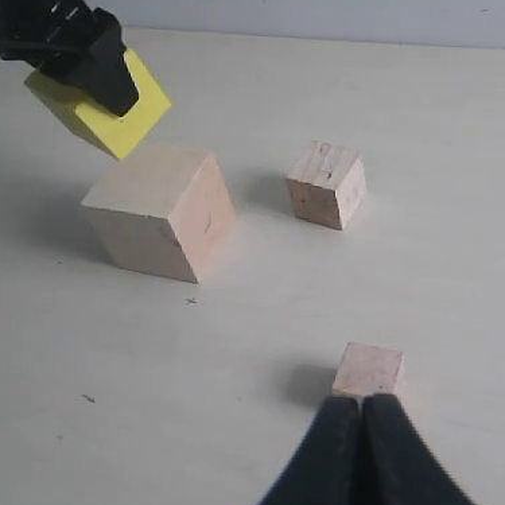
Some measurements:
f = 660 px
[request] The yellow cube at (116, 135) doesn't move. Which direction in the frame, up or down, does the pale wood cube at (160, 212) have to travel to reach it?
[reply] up
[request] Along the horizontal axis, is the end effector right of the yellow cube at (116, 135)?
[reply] yep
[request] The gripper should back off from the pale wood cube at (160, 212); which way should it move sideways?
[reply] right
